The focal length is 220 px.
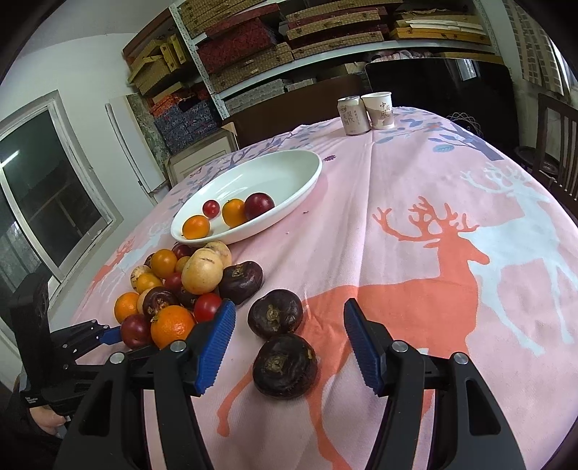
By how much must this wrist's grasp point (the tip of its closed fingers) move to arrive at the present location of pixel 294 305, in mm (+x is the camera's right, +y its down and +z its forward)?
(2, 5, 22)

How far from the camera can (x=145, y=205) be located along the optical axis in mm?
1352

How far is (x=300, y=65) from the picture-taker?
954mm

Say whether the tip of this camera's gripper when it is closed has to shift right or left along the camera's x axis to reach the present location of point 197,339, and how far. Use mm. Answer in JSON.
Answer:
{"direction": "left", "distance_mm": 40}

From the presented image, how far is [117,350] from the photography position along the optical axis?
19.6 cm

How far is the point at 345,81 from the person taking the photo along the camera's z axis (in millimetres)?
953

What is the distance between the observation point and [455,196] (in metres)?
0.18

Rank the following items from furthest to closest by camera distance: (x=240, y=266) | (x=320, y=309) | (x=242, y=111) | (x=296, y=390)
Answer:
(x=242, y=111)
(x=240, y=266)
(x=320, y=309)
(x=296, y=390)

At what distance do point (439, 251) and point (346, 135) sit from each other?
428mm

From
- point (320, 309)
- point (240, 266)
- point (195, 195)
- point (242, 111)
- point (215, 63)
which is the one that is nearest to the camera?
point (320, 309)

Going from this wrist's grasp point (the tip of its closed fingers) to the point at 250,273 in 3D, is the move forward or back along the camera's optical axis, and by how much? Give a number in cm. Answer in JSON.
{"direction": "forward", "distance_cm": 6.7}

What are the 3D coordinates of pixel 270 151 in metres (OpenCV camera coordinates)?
(-0.057, -0.266, 0.583)

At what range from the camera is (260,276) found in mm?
201

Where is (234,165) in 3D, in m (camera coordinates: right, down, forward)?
(-0.168, -0.245, 0.625)

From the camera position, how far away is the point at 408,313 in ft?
0.42

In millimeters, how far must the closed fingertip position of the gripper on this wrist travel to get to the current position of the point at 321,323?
34

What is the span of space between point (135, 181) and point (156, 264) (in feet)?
4.84

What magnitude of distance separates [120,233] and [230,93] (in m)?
1.15

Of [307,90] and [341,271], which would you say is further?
[307,90]

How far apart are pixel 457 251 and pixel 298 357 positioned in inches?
5.74

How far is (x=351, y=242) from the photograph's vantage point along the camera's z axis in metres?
0.20

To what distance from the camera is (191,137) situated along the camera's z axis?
1424 millimetres

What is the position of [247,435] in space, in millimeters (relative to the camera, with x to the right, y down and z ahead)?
(-26, 114, 97)

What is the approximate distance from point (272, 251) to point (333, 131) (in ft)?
1.43

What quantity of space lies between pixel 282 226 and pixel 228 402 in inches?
7.85

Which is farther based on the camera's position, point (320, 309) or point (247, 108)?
point (247, 108)

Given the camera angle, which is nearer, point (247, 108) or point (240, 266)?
point (240, 266)
